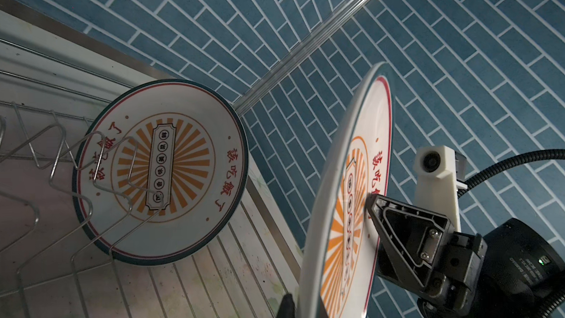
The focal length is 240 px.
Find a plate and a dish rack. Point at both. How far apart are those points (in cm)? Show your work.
Plate: at (184, 126), depth ≈ 26.6 cm
Dish rack: at (58, 301), depth ≈ 20.1 cm
Offset in the image plane ≈ 16.5 cm
Depth offset = 26.6 - 20.1 = 6.5 cm
Total distance = sqrt(offset in the image plane^2 + depth offset^2) = sqrt(16.5^2 + 6.5^2) = 17.7 cm
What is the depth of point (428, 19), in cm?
64.5
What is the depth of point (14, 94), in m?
0.265
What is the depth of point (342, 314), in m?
0.165
